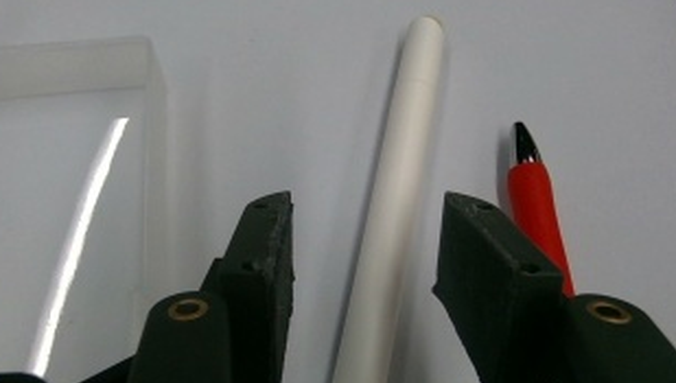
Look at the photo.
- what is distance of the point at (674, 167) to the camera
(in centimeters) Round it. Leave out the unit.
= 15
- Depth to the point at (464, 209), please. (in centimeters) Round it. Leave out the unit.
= 9
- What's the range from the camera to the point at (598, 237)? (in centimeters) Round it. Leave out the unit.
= 14
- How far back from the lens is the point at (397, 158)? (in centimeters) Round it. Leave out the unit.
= 14
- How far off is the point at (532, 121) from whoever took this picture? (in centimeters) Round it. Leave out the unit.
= 15
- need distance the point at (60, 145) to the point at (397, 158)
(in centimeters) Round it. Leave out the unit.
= 10
